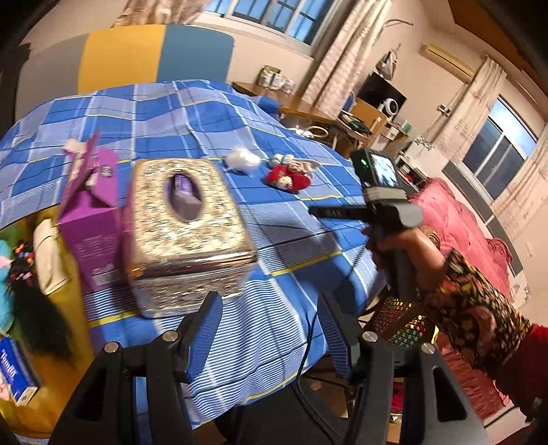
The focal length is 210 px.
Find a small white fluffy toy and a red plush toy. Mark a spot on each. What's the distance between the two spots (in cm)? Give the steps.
Small white fluffy toy: pixel (241, 160), depth ≈ 42.3 cm
Red plush toy: pixel (288, 178), depth ≈ 45.3 cm
Difference in the image plane ≈ 10.5 cm
Depth difference = 45.3 − 42.3 = 3.0 cm
Straight-line distance = √(difference in the image plane² + depth difference²) = √(10.5² + 3.0²) = 10.9 cm
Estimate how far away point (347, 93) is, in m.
1.365
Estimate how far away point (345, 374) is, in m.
0.067
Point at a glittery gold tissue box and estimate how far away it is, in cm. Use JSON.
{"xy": [188, 233], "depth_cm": 16.8}
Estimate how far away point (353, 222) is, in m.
0.480
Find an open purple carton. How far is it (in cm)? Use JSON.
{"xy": [91, 219], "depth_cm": 12.6}
